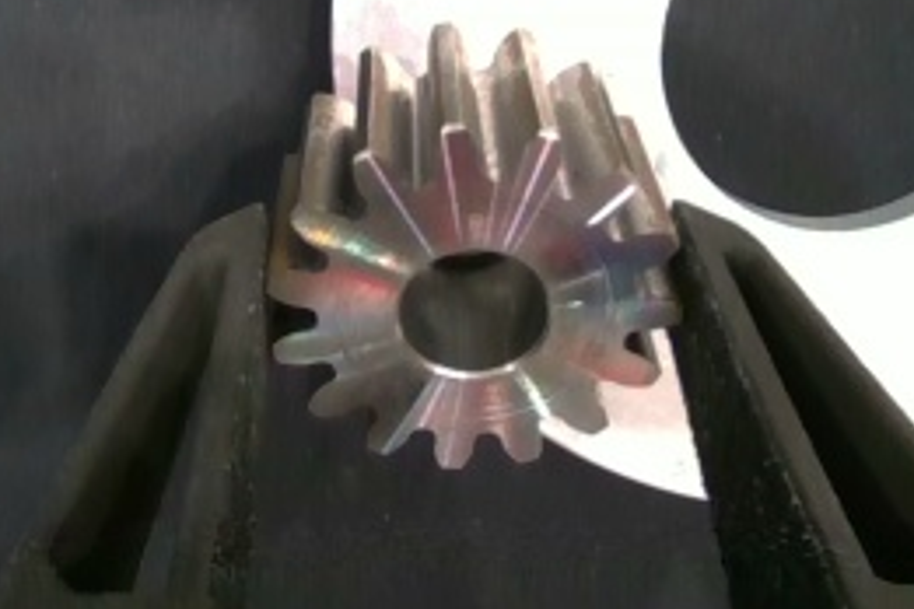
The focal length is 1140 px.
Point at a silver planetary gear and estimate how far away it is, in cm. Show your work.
Location: (478, 239)
Edges: (278, 246), (674, 246)
Span in the image = 674 - 278 = 396 px
True span ≈ 3.9 cm
Distance = focal length × true span / span in the image = 1140 × 3.9 / 396 = 11.2 cm
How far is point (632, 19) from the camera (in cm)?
14.9
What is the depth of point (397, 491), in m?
0.18
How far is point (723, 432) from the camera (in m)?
0.10
